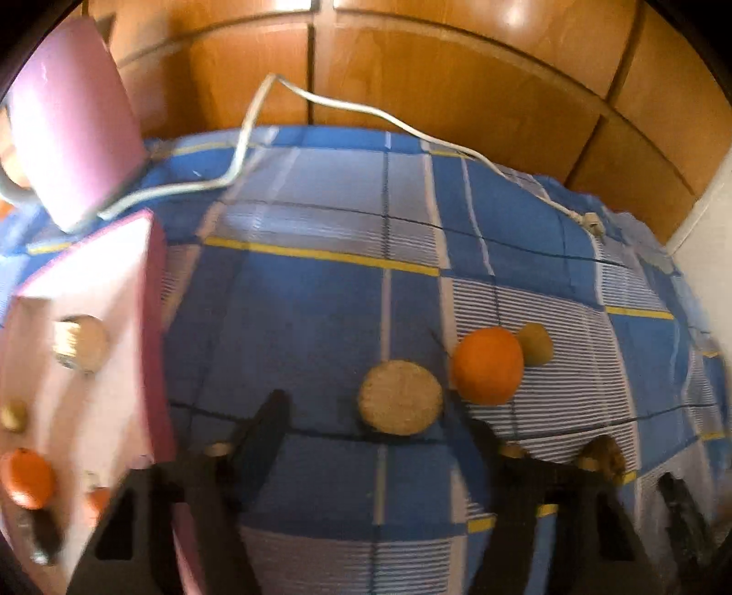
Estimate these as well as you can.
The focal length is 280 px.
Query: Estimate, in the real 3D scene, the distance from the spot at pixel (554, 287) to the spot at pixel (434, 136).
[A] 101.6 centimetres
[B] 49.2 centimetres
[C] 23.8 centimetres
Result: C
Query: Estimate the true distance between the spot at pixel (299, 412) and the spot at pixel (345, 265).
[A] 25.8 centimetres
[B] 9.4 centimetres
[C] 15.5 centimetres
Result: B
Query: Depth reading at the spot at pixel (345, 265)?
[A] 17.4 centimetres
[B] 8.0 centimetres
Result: A
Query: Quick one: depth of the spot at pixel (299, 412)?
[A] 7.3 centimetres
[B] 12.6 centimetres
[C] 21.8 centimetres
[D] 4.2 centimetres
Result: B
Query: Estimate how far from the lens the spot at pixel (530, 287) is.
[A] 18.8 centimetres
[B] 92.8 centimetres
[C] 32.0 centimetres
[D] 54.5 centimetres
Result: A
